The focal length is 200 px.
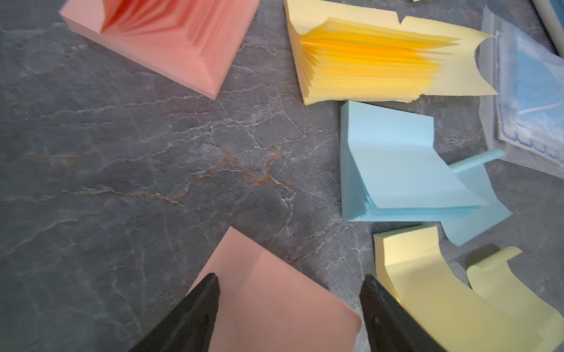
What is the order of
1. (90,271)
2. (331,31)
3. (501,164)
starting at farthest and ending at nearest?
(501,164)
(331,31)
(90,271)

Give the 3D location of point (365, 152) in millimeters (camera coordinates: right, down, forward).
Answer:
(49, -12, 121)

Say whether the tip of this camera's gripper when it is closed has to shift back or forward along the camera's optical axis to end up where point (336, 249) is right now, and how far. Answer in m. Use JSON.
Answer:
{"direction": "forward", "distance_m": 0.025}

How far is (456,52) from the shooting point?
162 mm

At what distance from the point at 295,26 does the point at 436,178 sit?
0.413ft

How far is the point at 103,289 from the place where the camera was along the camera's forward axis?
8.8 cm

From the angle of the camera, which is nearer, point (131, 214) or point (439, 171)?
point (131, 214)

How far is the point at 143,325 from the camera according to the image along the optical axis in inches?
3.53

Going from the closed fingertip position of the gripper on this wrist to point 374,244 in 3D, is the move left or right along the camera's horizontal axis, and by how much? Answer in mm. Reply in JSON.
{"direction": "right", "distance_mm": 57}

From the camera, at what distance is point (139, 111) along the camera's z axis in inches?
3.97

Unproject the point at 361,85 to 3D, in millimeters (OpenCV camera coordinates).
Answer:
(49, -54, 128)

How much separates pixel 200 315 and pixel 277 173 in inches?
2.82

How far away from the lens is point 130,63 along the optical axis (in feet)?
0.335

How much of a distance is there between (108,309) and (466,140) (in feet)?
0.832

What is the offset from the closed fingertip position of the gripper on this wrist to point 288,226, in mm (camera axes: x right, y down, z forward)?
(1, -22, 19)

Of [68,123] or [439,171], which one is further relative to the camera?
[439,171]

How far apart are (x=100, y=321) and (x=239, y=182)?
0.083 metres

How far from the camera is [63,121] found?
0.301 feet

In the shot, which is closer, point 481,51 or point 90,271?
point 90,271

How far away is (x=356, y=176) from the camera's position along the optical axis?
11.4cm

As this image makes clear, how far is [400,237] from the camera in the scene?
124 mm

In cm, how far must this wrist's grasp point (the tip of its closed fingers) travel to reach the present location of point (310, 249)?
2.6

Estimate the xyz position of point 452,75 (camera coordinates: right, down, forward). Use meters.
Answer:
(0.132, -0.074, 0.157)

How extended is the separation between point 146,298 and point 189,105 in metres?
0.092

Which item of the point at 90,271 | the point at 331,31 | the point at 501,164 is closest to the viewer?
the point at 90,271

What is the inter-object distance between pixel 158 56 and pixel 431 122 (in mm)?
173

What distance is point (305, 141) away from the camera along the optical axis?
0.124 metres
